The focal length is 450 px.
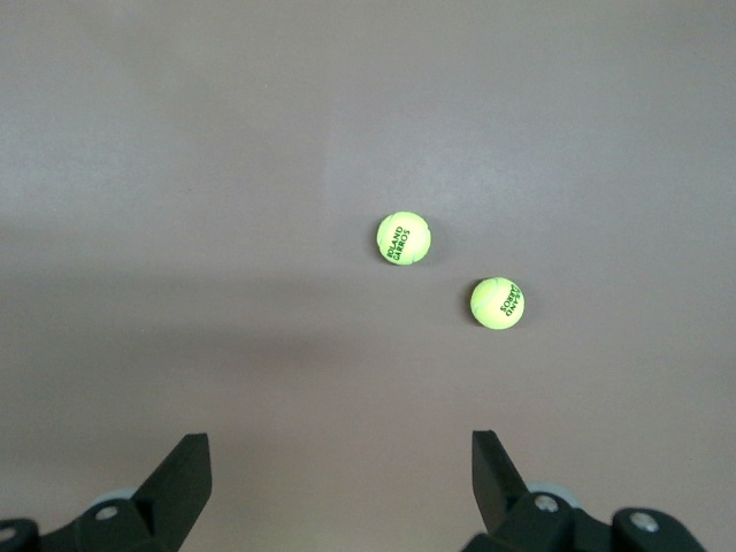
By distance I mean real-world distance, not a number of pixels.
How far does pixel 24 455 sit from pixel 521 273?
77.8 centimetres

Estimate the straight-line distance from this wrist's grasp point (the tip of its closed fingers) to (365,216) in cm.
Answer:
46.4

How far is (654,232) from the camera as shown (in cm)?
60.1

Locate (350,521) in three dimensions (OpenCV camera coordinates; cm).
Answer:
(-3.1, 36.8, 66.7)

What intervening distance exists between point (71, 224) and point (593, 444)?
80.6cm

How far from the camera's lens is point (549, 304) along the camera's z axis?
2.025 feet

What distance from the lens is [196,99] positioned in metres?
0.59

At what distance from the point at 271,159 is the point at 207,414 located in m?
0.38

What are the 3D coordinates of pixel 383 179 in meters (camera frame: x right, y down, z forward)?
(0.017, -0.131, 0.598)

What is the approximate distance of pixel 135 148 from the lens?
0.60 meters

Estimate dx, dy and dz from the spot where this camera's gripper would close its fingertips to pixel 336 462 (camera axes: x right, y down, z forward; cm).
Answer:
(-4.0, 21.3, 49.0)

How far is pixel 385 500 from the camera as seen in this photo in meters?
0.66

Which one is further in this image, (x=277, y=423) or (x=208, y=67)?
(x=277, y=423)

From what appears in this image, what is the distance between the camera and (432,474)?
2.146ft

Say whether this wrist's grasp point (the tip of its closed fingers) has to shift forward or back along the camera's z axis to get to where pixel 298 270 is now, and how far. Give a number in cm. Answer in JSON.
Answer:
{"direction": "forward", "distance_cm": 45.2}

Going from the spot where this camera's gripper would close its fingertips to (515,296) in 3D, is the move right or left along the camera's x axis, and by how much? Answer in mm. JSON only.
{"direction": "right", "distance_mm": 193}

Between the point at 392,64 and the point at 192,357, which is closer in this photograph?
the point at 392,64

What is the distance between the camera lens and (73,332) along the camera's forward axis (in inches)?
24.98

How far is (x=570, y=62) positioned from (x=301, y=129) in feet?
1.19

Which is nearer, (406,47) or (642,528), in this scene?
(642,528)

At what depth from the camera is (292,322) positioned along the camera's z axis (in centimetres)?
62.6

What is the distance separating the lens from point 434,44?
1.879 feet

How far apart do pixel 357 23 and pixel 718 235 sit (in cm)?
56.0

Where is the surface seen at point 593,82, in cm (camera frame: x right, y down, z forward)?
(29.1, -25.6, 57.6)

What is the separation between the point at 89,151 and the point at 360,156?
0.37 metres
